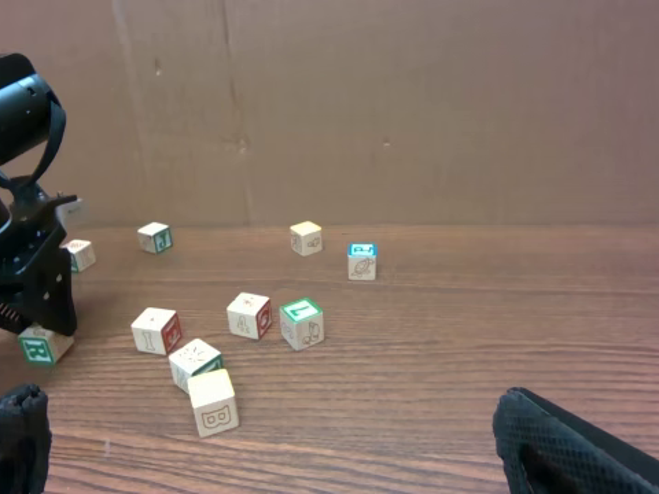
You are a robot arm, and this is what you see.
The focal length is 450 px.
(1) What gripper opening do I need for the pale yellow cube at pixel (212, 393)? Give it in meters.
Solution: Approx. 0.028 meters.
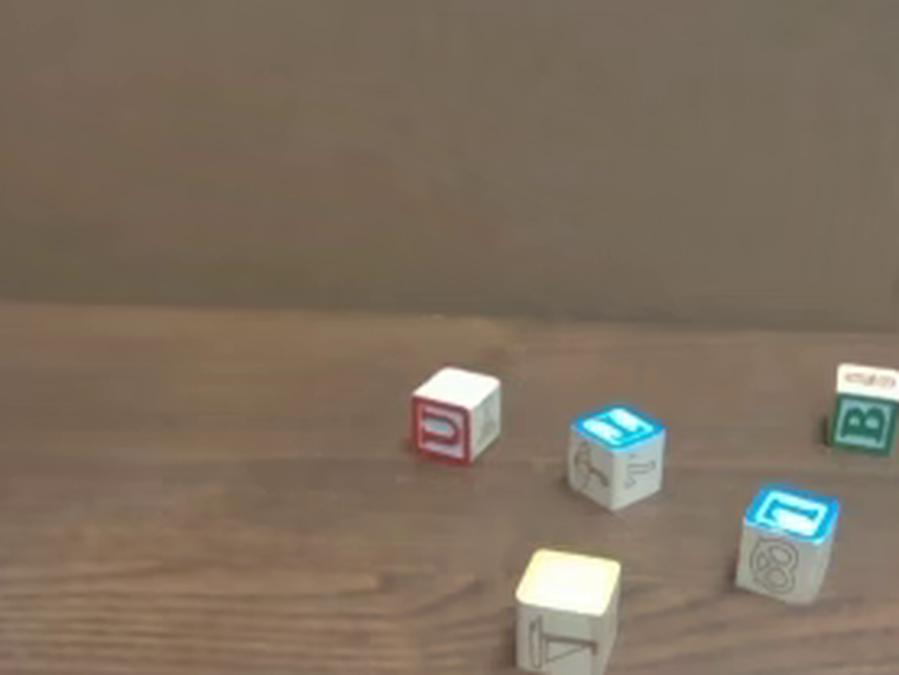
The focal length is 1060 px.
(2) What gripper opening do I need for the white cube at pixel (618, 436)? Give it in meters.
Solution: Approx. 0.040 meters.
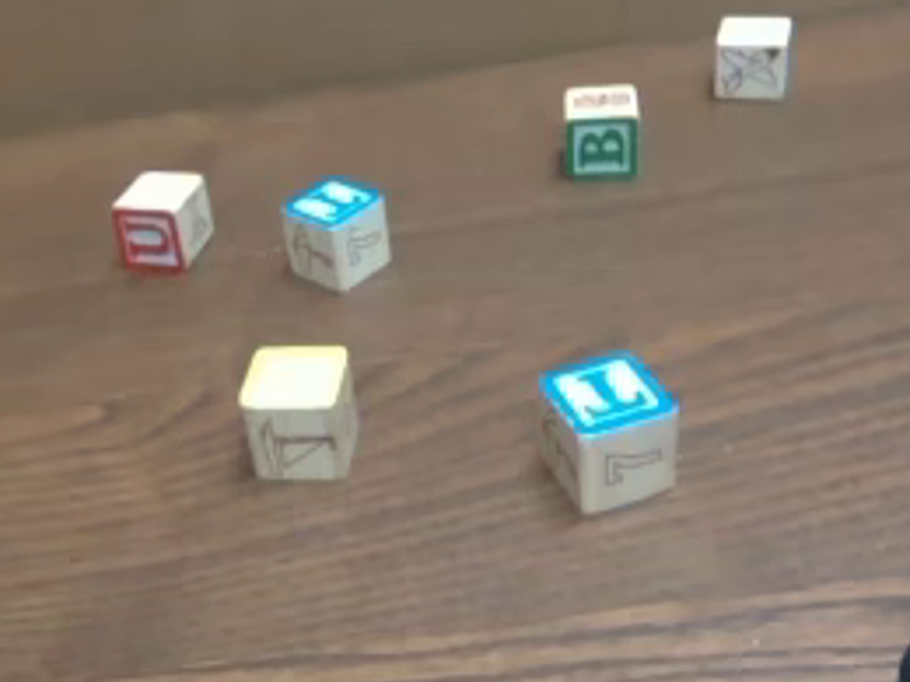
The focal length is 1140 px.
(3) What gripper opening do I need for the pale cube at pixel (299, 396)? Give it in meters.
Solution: Approx. 0.033 meters.
